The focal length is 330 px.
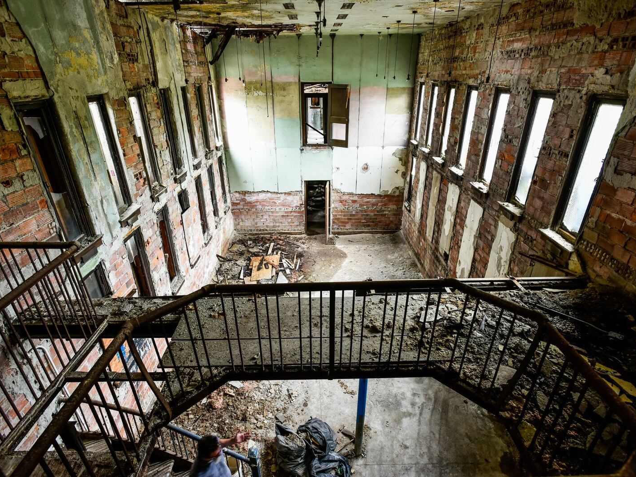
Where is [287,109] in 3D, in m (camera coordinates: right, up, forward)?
(-0.87, 3.65, 9.17)

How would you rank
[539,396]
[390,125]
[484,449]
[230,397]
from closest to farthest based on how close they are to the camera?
[539,396] < [484,449] < [230,397] < [390,125]

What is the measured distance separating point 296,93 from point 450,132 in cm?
447

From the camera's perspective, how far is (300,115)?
30.3 feet

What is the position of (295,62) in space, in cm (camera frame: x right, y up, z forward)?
(-60, 476, 878)

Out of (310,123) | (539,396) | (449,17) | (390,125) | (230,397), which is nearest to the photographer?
(539,396)

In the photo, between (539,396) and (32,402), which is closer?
(539,396)

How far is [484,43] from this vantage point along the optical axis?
5239 millimetres

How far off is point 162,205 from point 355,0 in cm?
441

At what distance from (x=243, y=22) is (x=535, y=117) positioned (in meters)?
5.78

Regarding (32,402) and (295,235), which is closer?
(32,402)

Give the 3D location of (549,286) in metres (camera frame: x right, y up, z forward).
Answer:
(2.49, -0.52, 3.48)

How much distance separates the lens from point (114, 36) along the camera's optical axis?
14.6 feet

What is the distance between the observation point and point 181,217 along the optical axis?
6.50 m

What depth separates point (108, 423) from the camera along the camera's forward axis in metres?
4.20

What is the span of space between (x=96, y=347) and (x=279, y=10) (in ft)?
18.5

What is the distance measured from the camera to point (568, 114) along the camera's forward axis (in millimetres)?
3492

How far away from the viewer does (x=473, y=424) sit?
4.47m

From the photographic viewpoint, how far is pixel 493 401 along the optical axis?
2601mm

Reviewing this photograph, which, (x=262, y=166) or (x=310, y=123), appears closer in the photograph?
(x=262, y=166)

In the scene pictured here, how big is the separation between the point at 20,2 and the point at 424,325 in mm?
4615

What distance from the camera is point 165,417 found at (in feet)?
8.82

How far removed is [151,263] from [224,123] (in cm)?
552
